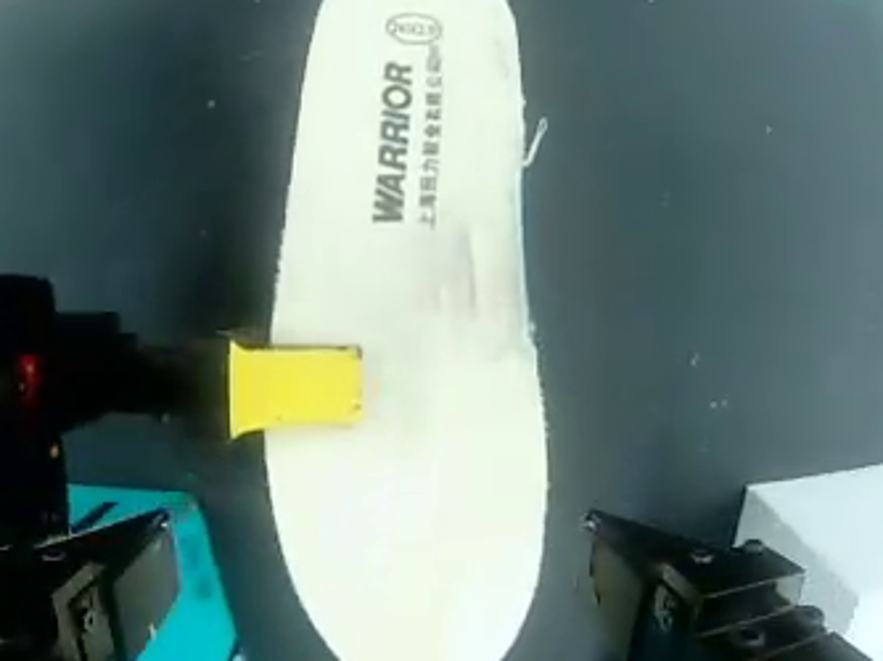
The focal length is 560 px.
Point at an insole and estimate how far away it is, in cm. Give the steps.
Pixel: (413, 508)
Opposite edges: (272, 334), (526, 319)
Size in the image = √((526 − 272)² + (334 − 319)²) = 254 px
Real size ≈ 7.2 cm
Depth = focal length × real size ÷ size in the image = 560 × 7.2 ÷ 254 = 15.9 cm
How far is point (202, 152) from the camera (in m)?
0.310
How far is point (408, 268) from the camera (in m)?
0.157
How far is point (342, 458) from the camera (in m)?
0.160
